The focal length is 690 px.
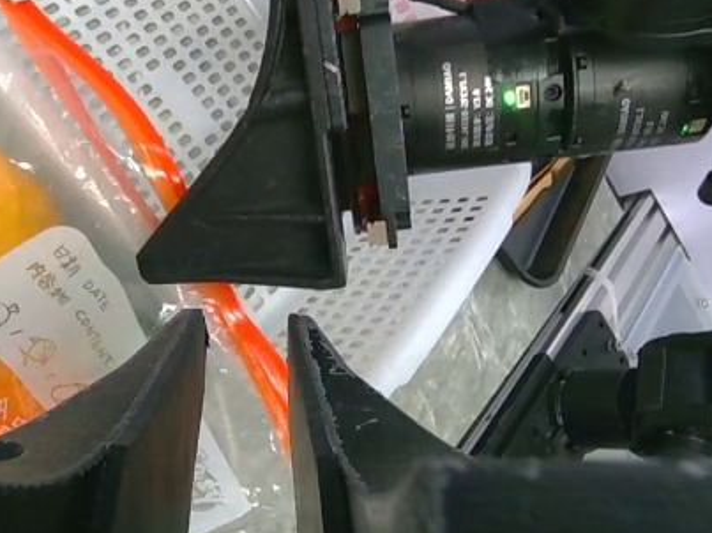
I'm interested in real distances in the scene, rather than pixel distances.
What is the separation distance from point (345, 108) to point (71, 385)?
130mm

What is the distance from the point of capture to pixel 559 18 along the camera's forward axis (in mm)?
224

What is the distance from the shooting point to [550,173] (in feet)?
2.109

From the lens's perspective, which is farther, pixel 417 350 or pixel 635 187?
pixel 635 187

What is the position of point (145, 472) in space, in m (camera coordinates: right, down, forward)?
(-0.024, 0.023, 0.076)

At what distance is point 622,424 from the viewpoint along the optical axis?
0.539m

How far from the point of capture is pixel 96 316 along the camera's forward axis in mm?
236

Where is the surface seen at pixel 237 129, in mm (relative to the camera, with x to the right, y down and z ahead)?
(-39, -45, 222)

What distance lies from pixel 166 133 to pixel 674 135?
0.273m

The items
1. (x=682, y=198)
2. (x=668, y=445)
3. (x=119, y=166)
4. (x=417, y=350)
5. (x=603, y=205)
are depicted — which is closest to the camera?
(x=119, y=166)

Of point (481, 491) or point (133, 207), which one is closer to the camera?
point (481, 491)

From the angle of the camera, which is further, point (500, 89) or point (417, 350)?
point (417, 350)

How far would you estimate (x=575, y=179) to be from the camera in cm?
67.6

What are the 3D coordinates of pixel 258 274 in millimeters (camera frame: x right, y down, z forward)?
(-34, 3, 240)

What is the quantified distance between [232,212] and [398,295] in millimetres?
180

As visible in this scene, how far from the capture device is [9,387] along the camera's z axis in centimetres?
21.2

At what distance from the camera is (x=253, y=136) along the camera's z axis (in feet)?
0.736

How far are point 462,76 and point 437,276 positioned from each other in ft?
0.595

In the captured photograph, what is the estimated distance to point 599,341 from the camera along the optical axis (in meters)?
0.641

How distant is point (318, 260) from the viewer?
23.5cm

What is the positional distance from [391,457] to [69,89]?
9.01 inches

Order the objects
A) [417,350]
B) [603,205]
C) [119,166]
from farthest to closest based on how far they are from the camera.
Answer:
[603,205] > [417,350] > [119,166]
